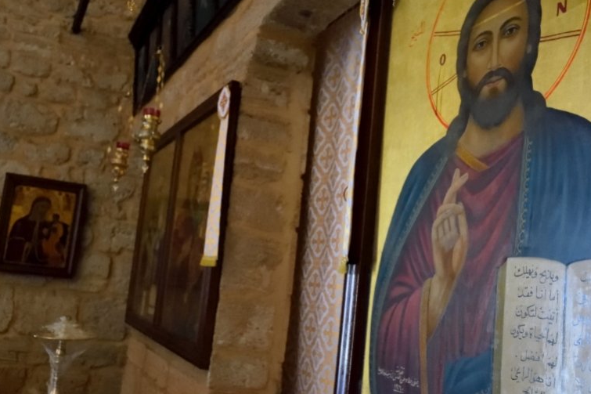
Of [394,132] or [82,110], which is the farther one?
[82,110]

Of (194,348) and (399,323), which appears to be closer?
(399,323)

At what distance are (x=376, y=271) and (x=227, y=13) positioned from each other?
172cm

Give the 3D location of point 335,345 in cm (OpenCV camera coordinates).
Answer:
(14, 53, 215)

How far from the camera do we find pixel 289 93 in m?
2.53

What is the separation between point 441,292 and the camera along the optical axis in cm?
127

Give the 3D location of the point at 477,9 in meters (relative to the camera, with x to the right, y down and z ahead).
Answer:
(0.39, -0.40, 1.29)

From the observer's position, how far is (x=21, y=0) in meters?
4.10

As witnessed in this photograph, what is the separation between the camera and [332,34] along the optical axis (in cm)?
253

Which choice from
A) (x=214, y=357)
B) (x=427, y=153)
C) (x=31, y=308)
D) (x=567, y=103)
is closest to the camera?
(x=567, y=103)

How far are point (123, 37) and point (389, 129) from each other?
3400mm

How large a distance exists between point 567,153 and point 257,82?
5.27 feet

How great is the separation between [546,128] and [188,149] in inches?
84.6

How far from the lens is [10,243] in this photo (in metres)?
3.81

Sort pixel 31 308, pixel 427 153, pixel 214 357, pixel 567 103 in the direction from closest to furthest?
pixel 567 103 < pixel 427 153 < pixel 214 357 < pixel 31 308

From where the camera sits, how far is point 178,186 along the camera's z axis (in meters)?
3.04

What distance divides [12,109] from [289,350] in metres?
2.72

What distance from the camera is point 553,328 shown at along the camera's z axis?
1002mm

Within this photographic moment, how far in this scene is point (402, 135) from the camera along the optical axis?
1476 mm

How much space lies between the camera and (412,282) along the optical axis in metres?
1.36

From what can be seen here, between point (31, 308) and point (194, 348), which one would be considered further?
point (31, 308)

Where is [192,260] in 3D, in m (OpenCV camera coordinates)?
(-0.46, 0.28, 2.64)

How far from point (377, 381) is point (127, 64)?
11.8 ft
